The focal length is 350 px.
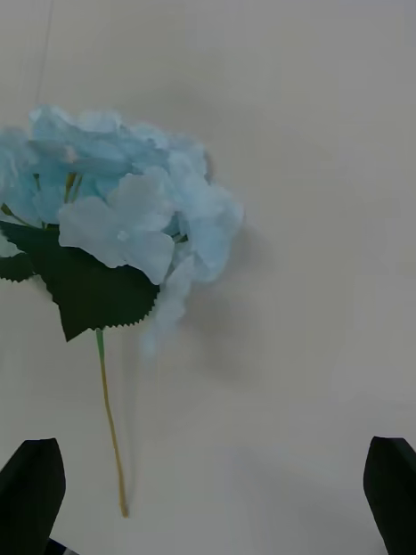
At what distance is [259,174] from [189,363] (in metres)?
0.142

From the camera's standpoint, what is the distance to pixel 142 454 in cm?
28.4

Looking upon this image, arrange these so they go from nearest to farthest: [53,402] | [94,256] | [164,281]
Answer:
[94,256] < [164,281] < [53,402]

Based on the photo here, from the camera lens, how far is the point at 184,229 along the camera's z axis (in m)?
0.189

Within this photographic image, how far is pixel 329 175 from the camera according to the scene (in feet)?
0.698

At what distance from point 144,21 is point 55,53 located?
71 millimetres

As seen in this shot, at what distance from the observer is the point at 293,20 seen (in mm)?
204

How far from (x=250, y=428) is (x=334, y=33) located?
0.259 m

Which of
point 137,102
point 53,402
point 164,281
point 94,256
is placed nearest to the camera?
point 94,256

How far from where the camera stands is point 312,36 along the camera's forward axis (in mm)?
203

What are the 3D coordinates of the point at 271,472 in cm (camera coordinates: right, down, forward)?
(4.6, 14.3, 25.5)

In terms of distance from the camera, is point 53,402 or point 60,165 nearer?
point 60,165

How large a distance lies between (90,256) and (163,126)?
124mm

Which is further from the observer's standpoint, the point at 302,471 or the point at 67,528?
the point at 67,528

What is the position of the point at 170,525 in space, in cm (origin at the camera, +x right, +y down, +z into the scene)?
(-3.1, 20.6, 28.8)

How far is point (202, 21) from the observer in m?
0.218

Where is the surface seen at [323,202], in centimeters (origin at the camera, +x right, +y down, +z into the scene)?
(7.1, -4.6, 21.6)

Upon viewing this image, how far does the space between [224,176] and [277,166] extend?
0.112 ft

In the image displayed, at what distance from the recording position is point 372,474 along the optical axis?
0.307 feet

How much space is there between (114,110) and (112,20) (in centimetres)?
5.8

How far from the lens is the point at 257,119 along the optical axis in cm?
21.8

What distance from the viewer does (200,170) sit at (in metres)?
0.224

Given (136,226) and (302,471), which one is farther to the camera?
(302,471)
